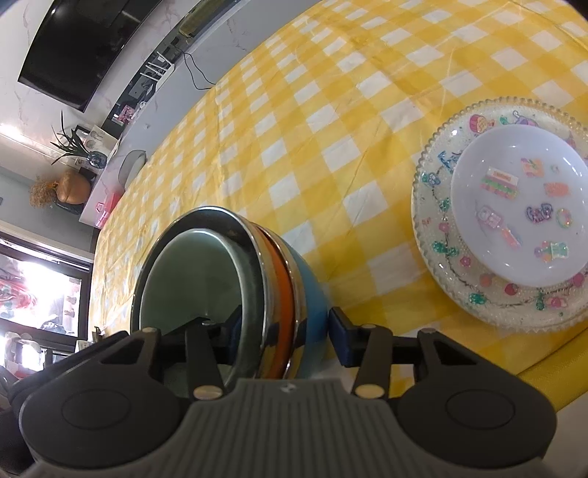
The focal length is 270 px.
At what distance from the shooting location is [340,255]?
0.201 m

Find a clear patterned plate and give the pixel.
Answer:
(434, 206)

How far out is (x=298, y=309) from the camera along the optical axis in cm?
11.5

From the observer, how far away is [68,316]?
2.161 m

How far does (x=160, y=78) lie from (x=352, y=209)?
1.901 m

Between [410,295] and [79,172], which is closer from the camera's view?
[410,295]

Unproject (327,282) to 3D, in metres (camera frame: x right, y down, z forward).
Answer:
(0.028, 0.025, 0.201)

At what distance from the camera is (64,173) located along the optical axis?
178.2 centimetres

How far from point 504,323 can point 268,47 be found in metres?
0.501

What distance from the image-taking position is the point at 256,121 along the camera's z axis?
12.81 inches

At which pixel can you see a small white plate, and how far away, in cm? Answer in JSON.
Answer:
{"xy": [518, 210], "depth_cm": 11.6}

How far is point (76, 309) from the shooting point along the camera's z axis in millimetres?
2256

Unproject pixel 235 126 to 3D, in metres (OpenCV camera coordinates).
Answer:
(-0.076, -0.170, 0.356)

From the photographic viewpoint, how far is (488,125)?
0.137 m

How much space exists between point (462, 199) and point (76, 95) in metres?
2.310

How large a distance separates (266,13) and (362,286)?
5.366 ft

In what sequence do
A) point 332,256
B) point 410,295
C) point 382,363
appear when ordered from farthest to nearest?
point 332,256 → point 410,295 → point 382,363

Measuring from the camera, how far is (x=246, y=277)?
110mm

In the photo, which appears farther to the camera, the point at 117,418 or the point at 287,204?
the point at 287,204
